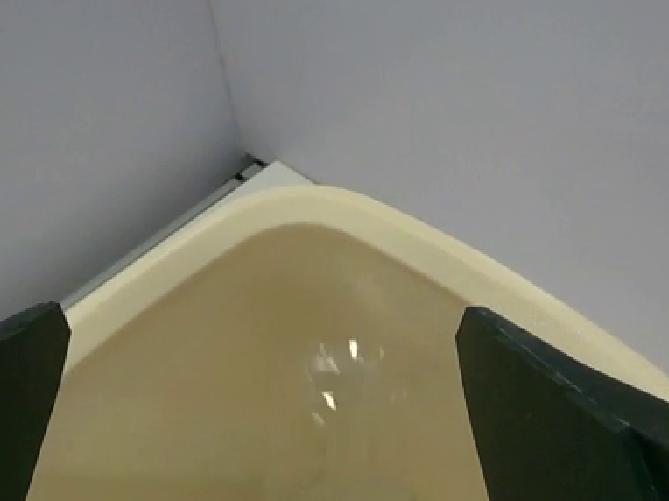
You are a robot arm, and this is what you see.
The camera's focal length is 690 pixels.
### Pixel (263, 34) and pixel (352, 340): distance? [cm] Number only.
34.2

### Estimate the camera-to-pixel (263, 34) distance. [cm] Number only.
56.1

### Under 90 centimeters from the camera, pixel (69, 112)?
yes

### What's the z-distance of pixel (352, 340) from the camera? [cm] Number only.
30.6

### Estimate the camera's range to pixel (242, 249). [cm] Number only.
26.9

